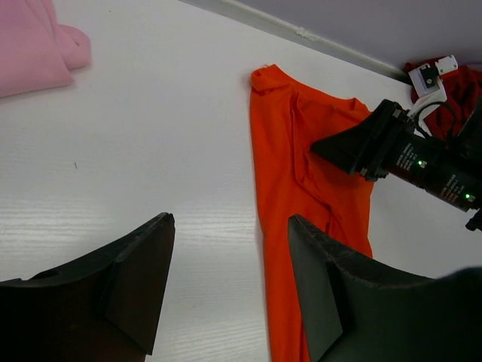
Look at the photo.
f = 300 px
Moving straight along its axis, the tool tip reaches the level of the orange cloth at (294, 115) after 27cm.
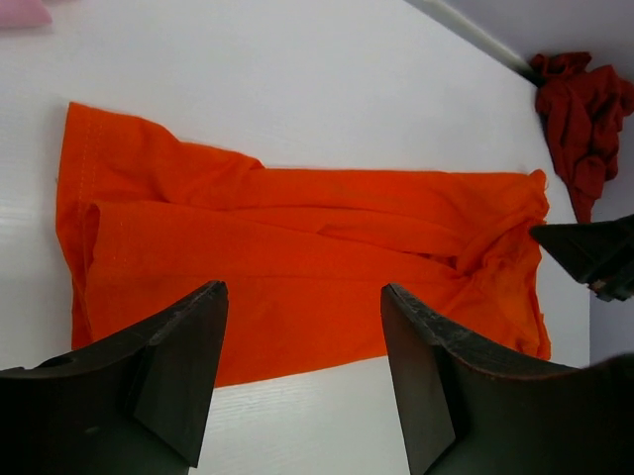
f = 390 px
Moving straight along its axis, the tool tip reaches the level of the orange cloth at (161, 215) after 9cm.
